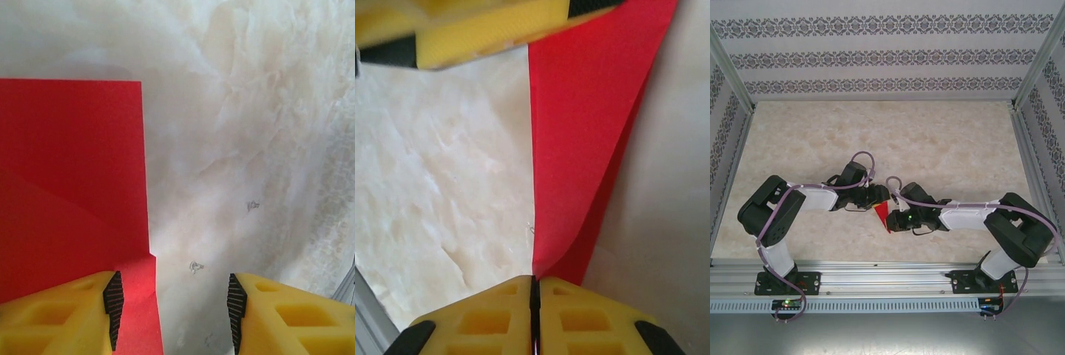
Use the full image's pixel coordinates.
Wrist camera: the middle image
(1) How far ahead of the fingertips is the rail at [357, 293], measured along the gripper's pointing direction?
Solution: 0.102 m
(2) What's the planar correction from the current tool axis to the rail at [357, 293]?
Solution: left by 0.144 m, then down by 0.111 m
